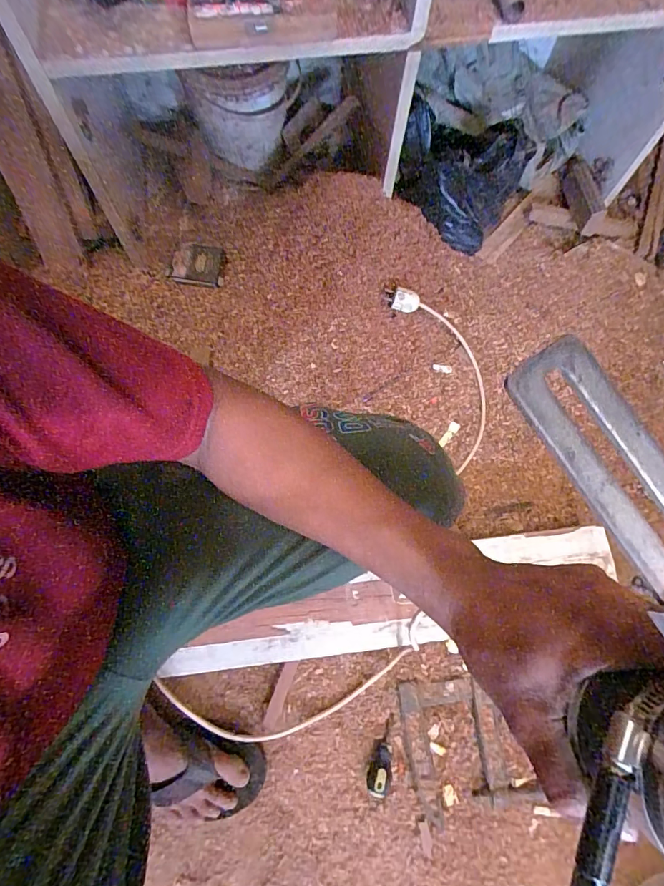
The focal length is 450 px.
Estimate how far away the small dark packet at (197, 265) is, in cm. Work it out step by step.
Edge pixels: (172, 260), (224, 269)
True size ≈ 9.3 cm
Apparent size = √((224 − 172)² + (269 − 260)²) = 53 px
Depth = focal length × true size / apparent size = 450 × 9.3 / 53 = 79.0 cm
